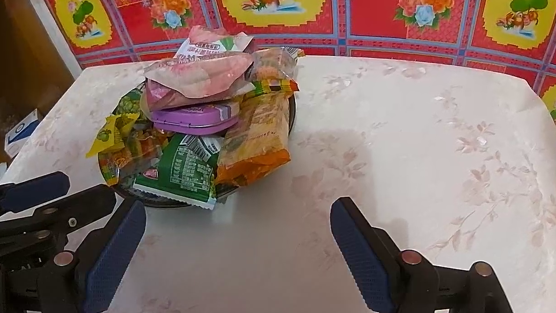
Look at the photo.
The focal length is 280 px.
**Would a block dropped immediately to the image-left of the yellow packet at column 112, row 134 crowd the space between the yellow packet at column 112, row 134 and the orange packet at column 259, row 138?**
no

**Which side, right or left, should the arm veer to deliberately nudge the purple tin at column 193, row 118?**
left

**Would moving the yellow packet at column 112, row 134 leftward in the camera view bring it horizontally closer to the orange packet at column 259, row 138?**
no

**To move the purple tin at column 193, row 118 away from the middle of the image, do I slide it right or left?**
left

